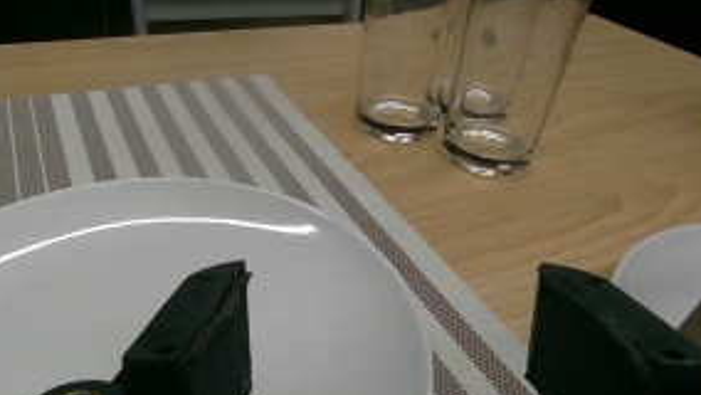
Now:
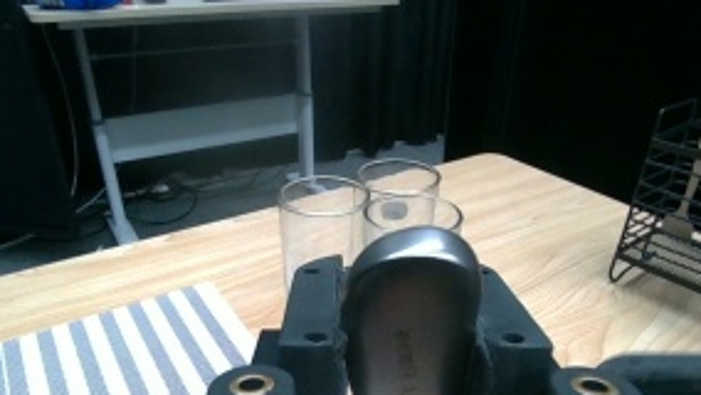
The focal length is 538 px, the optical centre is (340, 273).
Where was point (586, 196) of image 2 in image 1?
[689, 59]
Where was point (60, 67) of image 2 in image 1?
out of view
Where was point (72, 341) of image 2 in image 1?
[110, 105]
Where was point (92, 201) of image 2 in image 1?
hidden
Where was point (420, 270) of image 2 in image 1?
moved
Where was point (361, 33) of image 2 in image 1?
out of view
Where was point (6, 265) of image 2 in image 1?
hidden
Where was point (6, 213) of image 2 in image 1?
hidden
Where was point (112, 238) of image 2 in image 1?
hidden
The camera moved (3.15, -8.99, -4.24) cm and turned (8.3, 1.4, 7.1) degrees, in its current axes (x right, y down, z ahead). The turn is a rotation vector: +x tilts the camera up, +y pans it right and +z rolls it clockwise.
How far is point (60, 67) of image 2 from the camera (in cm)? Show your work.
Match in image 1: out of view, so can't triangulate
Estimated depth ≈ 172.4 cm
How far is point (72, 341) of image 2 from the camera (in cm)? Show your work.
Match in image 1: (110, 105)
Lens distortion: small
Without the rotation = (110, 105) rotated by (-8.3, -1.4, -7.1) degrees = (88, 215)
Parallax in y = 215 - 341 = -126 px
Pixels from centre = 215 - 273 = -58 px
Depth = (focal length × move down - pixels from centre × move ahead) / parallax = (538 × (-8.99) - (-58) × (-4.24)) / (-126) = (-4836.62 - 245.92) / (-126) = -5082.54 / (-126) = 40.3 cm
